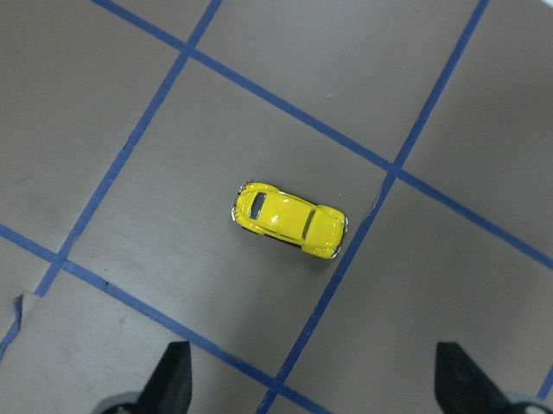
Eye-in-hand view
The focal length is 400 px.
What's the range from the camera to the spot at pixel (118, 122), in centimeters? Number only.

37.8

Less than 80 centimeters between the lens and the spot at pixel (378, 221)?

yes

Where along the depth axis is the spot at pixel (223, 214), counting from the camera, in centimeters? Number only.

38.3

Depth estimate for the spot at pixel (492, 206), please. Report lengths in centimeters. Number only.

40.5

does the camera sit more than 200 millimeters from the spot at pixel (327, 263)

yes

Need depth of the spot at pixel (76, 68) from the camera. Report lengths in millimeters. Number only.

378

